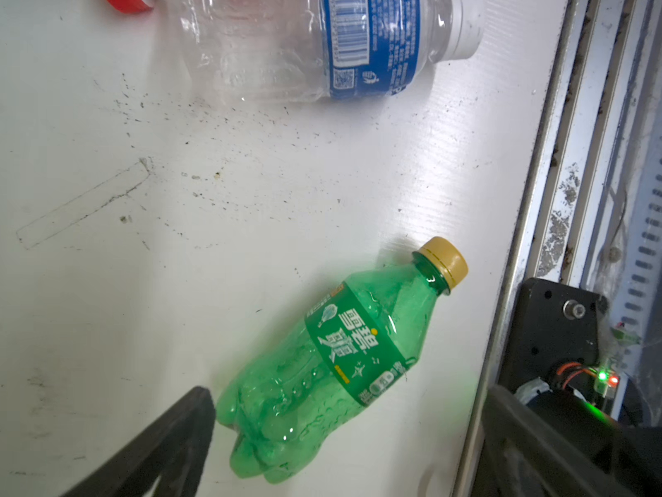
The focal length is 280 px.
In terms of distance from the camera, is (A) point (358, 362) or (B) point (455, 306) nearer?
(A) point (358, 362)

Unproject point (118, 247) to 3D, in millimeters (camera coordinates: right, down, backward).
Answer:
(-132, -1, -183)

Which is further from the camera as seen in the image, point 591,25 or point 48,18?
point 591,25

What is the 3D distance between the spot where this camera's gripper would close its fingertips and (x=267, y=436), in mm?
73

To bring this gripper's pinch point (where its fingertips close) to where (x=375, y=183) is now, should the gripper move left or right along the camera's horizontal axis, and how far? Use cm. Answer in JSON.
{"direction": "right", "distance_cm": 2.5}

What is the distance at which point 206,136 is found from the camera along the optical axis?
183mm

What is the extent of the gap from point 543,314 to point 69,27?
350 millimetres

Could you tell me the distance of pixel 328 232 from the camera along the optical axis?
190 millimetres

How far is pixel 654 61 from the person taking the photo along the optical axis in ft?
0.639

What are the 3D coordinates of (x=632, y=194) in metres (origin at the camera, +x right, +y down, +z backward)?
(0.232, -0.039, -0.196)

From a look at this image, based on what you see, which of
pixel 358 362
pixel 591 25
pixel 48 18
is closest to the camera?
pixel 358 362

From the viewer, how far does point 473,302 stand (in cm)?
20.0

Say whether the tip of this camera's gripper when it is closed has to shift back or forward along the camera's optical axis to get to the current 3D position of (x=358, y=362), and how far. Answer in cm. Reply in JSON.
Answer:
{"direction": "forward", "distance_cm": 3.9}

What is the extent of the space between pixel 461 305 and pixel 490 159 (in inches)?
4.04

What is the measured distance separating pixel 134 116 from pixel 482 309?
0.264 metres

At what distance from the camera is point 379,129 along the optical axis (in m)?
0.189

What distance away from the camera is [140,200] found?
182mm

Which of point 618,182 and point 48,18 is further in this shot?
point 618,182

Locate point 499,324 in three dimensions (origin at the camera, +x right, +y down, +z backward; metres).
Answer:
(0.128, 0.054, -0.200)

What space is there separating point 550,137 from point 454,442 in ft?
0.743

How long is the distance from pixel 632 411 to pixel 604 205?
13.3cm

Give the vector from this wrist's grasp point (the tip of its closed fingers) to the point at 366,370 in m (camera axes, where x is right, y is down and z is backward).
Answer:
(0.011, 0.005, -0.039)

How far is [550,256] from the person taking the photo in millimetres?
197

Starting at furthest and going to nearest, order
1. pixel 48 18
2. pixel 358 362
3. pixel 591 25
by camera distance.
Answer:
1. pixel 591 25
2. pixel 48 18
3. pixel 358 362

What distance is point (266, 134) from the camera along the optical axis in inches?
7.27

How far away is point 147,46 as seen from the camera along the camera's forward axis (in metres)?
0.178

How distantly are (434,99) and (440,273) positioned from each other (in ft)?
0.390
